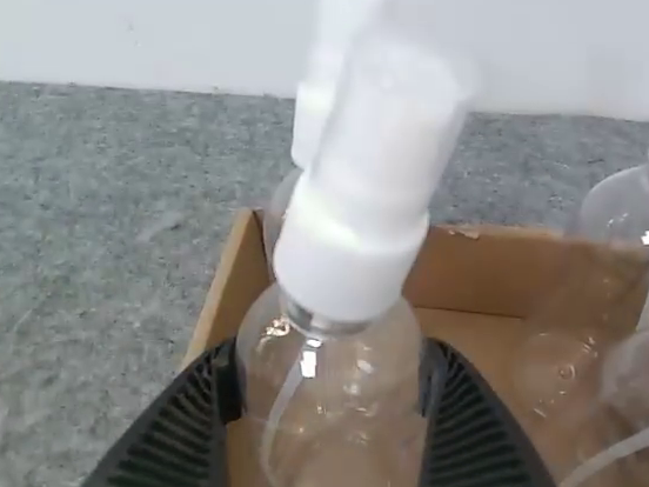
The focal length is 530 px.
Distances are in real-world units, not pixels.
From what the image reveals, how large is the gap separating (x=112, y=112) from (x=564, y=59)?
0.27 m

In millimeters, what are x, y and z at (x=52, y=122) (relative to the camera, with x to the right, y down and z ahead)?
(-163, -72, 329)

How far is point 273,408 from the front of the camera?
106 millimetres

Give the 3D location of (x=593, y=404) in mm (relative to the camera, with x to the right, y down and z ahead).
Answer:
(101, 61, 195)

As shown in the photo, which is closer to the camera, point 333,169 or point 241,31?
point 333,169

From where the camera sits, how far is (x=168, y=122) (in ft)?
1.07

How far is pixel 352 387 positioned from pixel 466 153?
22.9cm

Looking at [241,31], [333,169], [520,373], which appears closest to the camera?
[333,169]

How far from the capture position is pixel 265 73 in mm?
334

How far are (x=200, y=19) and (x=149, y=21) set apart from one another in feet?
0.10

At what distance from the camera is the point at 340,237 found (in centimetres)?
8.0

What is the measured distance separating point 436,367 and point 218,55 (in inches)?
10.85

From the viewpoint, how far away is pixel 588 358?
20.4cm

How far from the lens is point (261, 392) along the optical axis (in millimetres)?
107

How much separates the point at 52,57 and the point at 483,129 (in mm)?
273

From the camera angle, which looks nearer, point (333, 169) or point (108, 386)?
point (333, 169)

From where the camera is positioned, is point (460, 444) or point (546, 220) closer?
point (460, 444)

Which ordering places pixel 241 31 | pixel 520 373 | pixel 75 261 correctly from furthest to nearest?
1. pixel 241 31
2. pixel 75 261
3. pixel 520 373

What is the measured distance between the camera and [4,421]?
0.21 meters

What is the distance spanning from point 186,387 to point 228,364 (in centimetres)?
1.0

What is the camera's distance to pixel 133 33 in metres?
0.33

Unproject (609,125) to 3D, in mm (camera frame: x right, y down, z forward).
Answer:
(174, -72, 317)

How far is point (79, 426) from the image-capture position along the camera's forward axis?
0.20 metres
